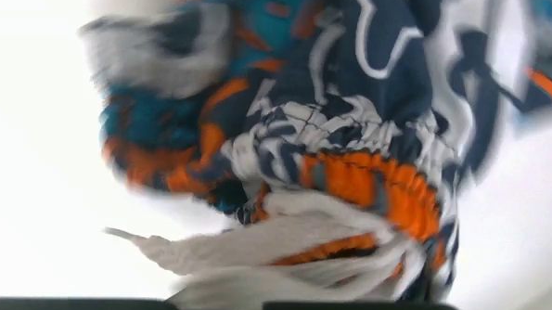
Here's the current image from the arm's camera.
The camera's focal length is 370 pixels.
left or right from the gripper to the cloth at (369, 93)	right
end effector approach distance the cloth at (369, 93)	0.02 m
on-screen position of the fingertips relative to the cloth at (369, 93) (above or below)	below
